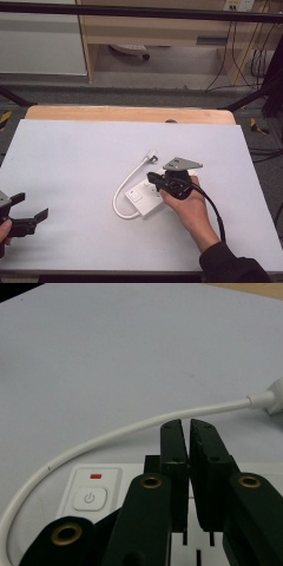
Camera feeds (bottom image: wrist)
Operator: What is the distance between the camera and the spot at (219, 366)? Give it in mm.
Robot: ~235 mm.
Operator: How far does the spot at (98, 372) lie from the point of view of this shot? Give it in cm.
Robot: ~26.3 cm.
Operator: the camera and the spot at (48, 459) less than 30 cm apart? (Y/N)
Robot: Y.
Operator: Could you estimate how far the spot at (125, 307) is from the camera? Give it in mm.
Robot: ~352 mm.
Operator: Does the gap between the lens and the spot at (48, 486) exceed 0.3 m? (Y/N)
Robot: N.
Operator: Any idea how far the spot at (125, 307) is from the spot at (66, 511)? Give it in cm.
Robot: ~29.6 cm.
